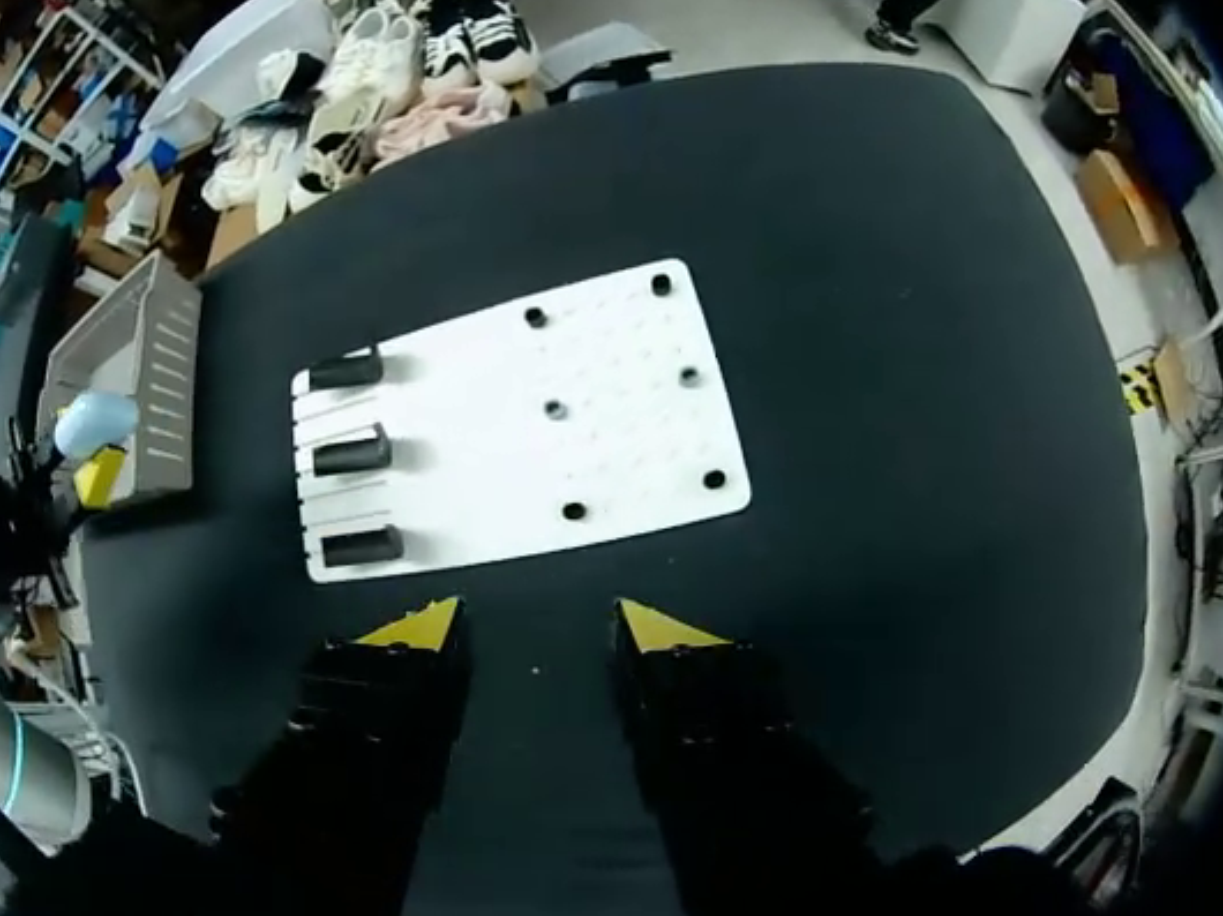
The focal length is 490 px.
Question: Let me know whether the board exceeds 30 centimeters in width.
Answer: No.

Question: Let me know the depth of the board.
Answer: 29.4 centimeters.

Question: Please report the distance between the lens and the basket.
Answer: 33.8 centimeters.

